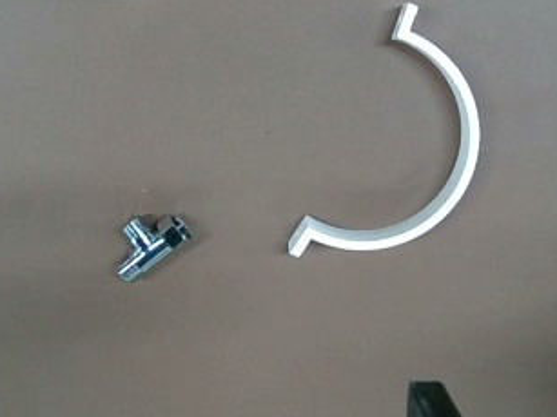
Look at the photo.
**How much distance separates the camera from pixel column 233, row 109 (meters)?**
0.503 m

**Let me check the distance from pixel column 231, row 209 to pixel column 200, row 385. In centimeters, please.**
13.9 cm

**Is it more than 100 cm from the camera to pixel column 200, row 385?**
no

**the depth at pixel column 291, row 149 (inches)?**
20.1 in

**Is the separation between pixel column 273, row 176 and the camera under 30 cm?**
no

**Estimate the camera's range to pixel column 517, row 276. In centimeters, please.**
53.3 cm

